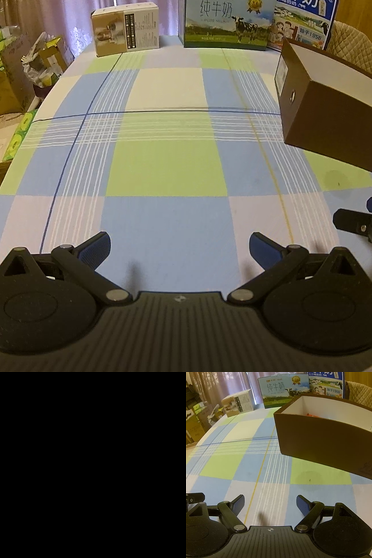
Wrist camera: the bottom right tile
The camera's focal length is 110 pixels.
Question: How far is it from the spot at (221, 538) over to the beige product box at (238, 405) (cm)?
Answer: 67.5 cm

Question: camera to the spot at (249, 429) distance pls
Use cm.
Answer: 42.1 cm

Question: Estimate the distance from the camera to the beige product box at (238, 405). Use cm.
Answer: 54.0 cm

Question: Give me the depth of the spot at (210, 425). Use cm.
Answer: 107.3 cm

